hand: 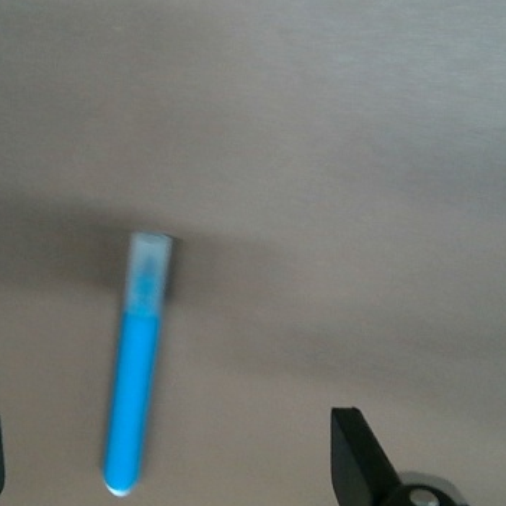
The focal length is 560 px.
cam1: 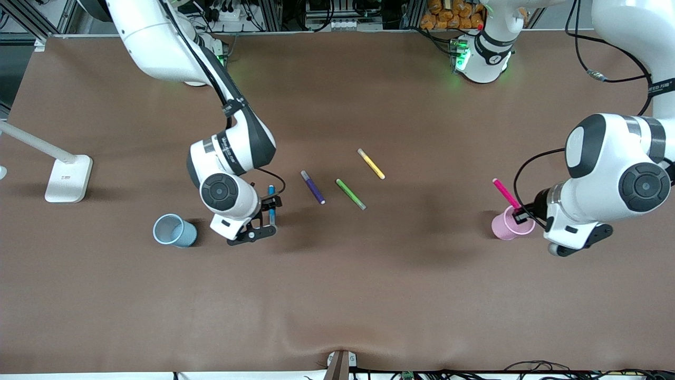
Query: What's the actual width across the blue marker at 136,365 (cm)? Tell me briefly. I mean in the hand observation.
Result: The blue marker at 136,365 has a width of 1.8 cm.
